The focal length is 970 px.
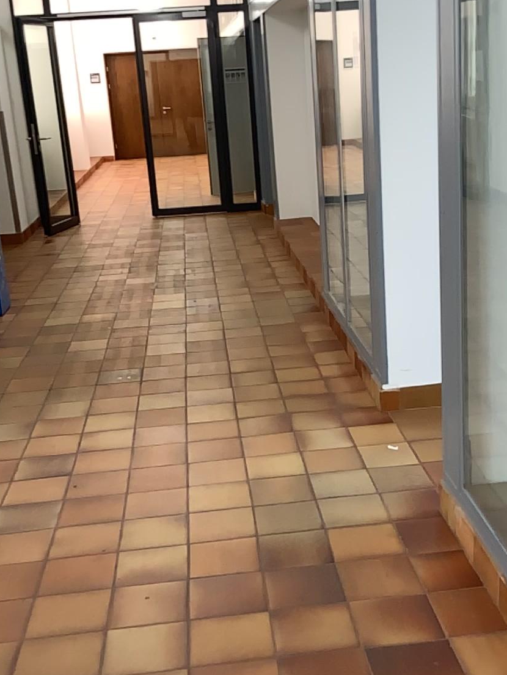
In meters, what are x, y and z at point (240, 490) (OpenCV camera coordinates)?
(-0.05, 0.61, 3.86)

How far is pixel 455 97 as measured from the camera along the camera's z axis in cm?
302

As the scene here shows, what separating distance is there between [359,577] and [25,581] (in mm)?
1111

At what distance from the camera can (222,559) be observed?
3.32 metres

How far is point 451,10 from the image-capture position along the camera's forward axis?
295 centimetres

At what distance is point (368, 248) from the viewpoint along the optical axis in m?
4.58

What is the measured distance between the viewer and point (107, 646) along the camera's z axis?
285 centimetres

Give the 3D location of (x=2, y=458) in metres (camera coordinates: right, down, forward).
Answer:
(-1.11, 0.54, 4.35)

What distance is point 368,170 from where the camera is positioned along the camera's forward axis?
4441 millimetres

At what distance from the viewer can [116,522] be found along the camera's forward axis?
144 inches

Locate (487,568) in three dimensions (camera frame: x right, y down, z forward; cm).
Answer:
(69, 68, 283)

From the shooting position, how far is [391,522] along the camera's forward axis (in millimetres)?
3504

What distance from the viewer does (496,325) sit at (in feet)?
11.0
